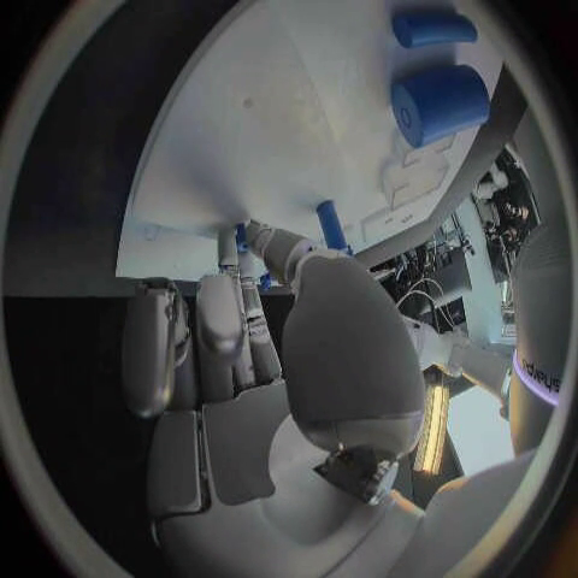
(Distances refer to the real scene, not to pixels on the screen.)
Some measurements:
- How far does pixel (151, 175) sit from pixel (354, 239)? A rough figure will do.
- 274 mm
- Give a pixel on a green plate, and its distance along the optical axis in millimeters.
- Not in this picture
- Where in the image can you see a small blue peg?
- (241, 235)
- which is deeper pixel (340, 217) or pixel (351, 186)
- Pixel (340, 217)
